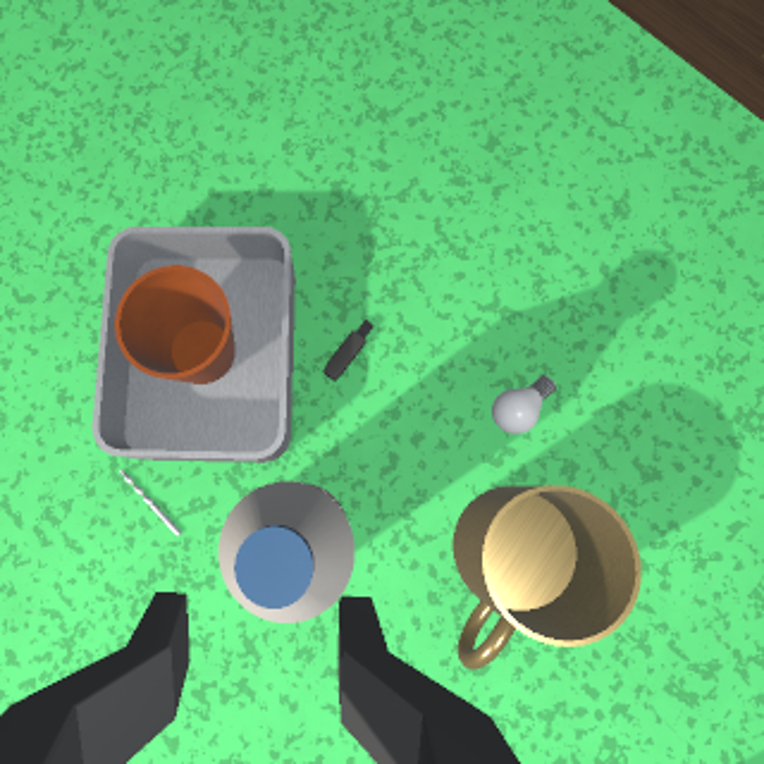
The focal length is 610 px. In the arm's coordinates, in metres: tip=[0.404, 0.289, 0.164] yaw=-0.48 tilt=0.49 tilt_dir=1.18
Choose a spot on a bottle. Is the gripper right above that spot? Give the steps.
Bottle: pixel (285, 552)
Where the gripper would land: (288, 579)
Gap right in the picture ≈ -0.001 m
Gap up in the picture ≈ 0.010 m
Picture right, in the arm's axes = (cos(yaw), sin(yaw)) = (cos(-0.48), sin(-0.48)) = (0.887, -0.462)
Picture up, in the arm's axes = (-sin(yaw), cos(yaw)) = (0.462, 0.887)
Move = gap right × picture right + gap up × picture up = -0.001 × (0.887, -0.462) + 0.010 × (0.462, 0.887) = (0.004, 0.009) m
Goal = tip + move = (0.404, 0.289) + (0.004, 0.009) = (0.408, 0.298) m
Distance to move = √(0.004² + 0.009²) = 0.010 m
Lined up (within 0.02 m)? 0.010 < 0.02, so yes
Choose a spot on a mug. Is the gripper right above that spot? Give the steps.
Mug: pixel (543, 567)
Where the gripper would land: (288, 579)
Gap right in the picture ≈ 0.159 m
Gap up in the picture ≈ -0.015 m
Picture right, in the arm's axes = (cos(yaw), sin(yaw)) = (cos(-0.48), sin(-0.48)) = (0.887, -0.462)
Picture up, in the arm's axes = (-sin(yaw), cos(yaw)) = (0.462, 0.887)
Move = gap right × picture right + gap up × picture up = 0.159 × (0.887, -0.462) + (-0.015) × (0.462, 0.887) = (0.134, -0.087) m
Goal = tip + move = (0.404, 0.289) + (0.134, -0.087) = (0.538, 0.202) m
Distance to move = √(0.134² + (-0.087)²) = 0.160 m
Lined up (within 0.02 m)? 0.160 ≥ 0.02, so no
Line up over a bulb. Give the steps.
Bulb: pixel (521, 407)
Where the gripper would land: (288, 579)
Gap right in the picture ≈ 0.141 m
Gap up in the picture ≈ 0.090 m
Picture right, in the arm's axes = (cos(yaw), sin(yaw)) = (cos(-0.48), sin(-0.48)) = (0.887, -0.462)
Picture up, in the arm's axes = (-sin(yaw), cos(yaw)) = (0.462, 0.887)
Move = gap right × picture right + gap up × picture up = 0.141 × (0.887, -0.462) + 0.090 × (0.462, 0.887) = (0.167, 0.015) m
Goal = tip + move = (0.404, 0.289) + (0.167, 0.015) = (0.571, 0.304) m
Distance to move = √(0.167² + 0.015²) = 0.168 m
Lined up already (within 0.02 m)? 0.168 ≥ 0.02, so no
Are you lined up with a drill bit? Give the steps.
Drill bit: pixel (153, 504)
Where the gripper would land: (288, 579)
Gap right in the picture ≈ -0.112 m
Gap up in the picture ≈ 0.020 m
Picture right, in the arm's axes = (cos(yaw), sin(yaw)) = (cos(-0.48), sin(-0.48)) = (0.887, -0.462)
Picture up, in the arm's axes = (-sin(yaw), cos(yaw)) = (0.462, 0.887)
Move = gap right × picture right + gap up × picture up = -0.112 × (0.887, -0.462) + 0.020 × (0.462, 0.887) = (-0.090, 0.069) m
Goal = tip + move = (0.404, 0.289) + (-0.090, 0.069) = (0.314, 0.358) m
Distance to move = √((-0.090)² + 0.069²) = 0.113 m
Lined up (within 0.02 m)? 0.113 ≥ 0.02, so no
